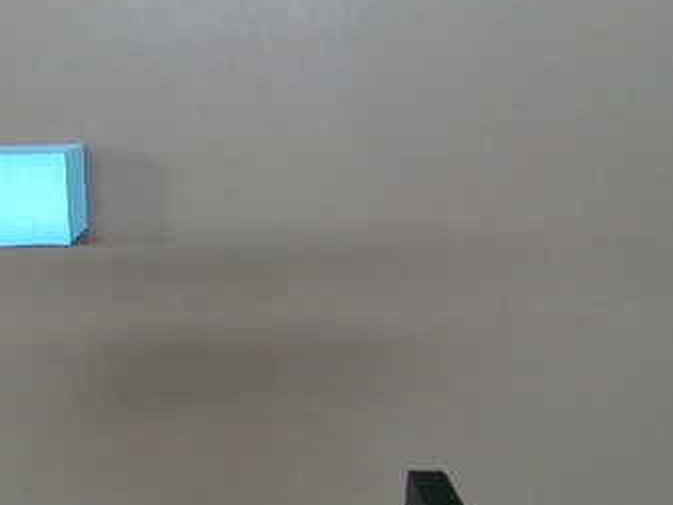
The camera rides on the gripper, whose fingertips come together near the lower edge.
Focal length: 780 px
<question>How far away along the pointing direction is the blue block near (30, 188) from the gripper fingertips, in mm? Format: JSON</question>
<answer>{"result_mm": 339}</answer>
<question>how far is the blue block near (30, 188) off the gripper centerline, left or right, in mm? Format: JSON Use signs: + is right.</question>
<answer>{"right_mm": -119}</answer>
